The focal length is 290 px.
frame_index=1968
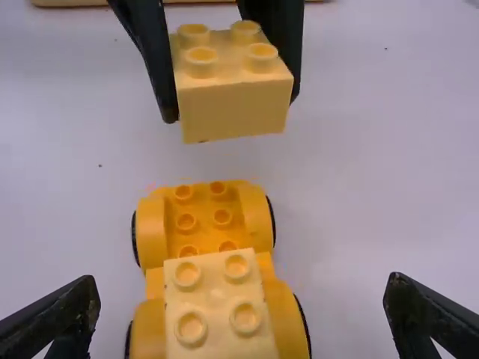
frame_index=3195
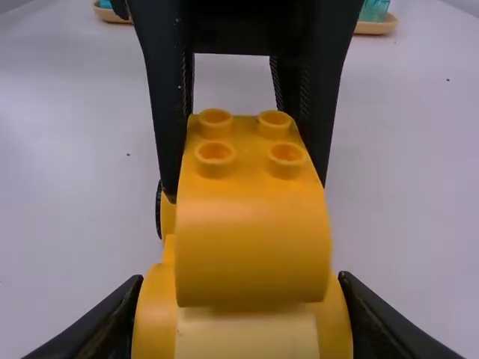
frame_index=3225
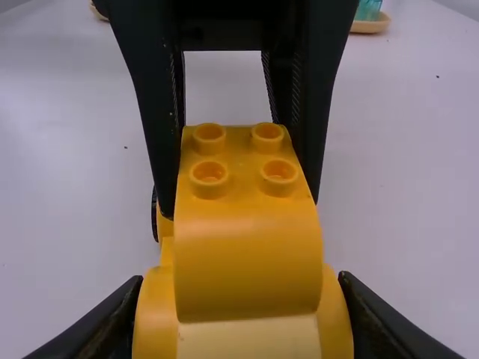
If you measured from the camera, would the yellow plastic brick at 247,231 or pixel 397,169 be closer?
The yellow plastic brick at 247,231.
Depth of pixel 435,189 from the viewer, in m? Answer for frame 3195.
0.158 meters from the camera.
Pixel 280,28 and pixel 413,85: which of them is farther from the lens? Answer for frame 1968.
Pixel 413,85, by depth.
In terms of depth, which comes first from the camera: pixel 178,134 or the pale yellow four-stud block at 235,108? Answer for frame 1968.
It's the pale yellow four-stud block at 235,108.
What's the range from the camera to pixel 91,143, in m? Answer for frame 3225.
Depth: 0.174 meters.
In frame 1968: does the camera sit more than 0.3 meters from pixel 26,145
No.
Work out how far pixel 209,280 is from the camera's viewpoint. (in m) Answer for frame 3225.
Roughly 0.063 meters.
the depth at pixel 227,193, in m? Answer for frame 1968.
0.134 meters, roughly.
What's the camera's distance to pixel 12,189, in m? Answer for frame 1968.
0.163 meters, roughly.
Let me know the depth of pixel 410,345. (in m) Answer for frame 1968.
Somewhere near 0.081 meters.
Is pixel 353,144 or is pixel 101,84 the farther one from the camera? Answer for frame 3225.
Pixel 101,84 is more distant.
